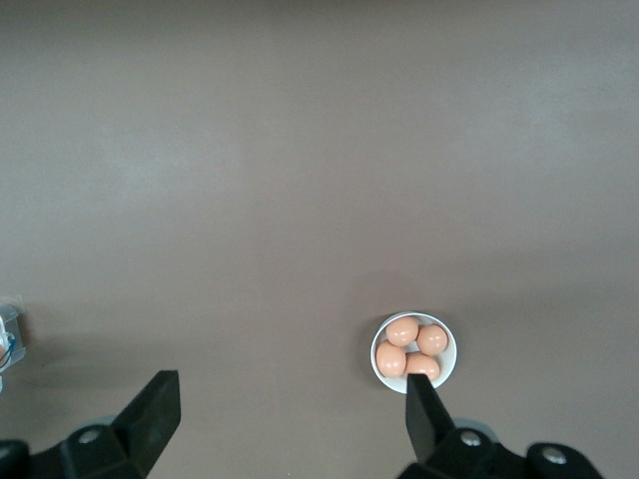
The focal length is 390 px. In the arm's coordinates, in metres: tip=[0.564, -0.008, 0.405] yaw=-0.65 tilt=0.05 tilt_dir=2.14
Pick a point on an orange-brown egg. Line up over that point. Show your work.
Orange-brown egg: at (431, 338)
Spot straight below the gripper: (324, 254)
Offset right in the picture ≈ 0.147 m
Offset up in the picture ≈ -0.112 m
Picture right, in the arm's axes = (cos(yaw), sin(yaw)) = (cos(-0.65), sin(-0.65)) = (0.796, -0.605)
Picture up, in the arm's axes = (-sin(yaw), cos(yaw)) = (0.605, 0.796)
Move = offset right × picture right + offset up × picture up = 0.147 × (0.796, -0.605) + (-0.112) × (0.605, 0.796) = (0.049, -0.178) m
Goal = tip + move = (0.564, -0.008) + (0.049, -0.178) = (0.613, -0.186) m
Length of the move = √(0.049² + (-0.178)²) = 0.185 m
Lined up already (within 0.02 m)? 0.185 ≥ 0.02, so no
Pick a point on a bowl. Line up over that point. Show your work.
Bowl: at (446, 358)
Spot straight below the gripper: (324, 254)
Offset right in the picture ≈ 0.171 m
Offset up in the picture ≈ -0.145 m
Picture right, in the arm's axes = (cos(yaw), sin(yaw)) = (cos(-0.65), sin(-0.65)) = (0.796, -0.605)
Picture up, in the arm's axes = (-sin(yaw), cos(yaw)) = (0.605, 0.796)
Move = offset right × picture right + offset up × picture up = 0.171 × (0.796, -0.605) + (-0.145) × (0.605, 0.796) = (0.048, -0.219) m
Goal = tip + move = (0.564, -0.008) + (0.048, -0.219) = (0.612, -0.227) m
Length of the move = √(0.048² + (-0.219)²) = 0.224 m
Lined up already (within 0.02 m)? 0.224 ≥ 0.02, so no
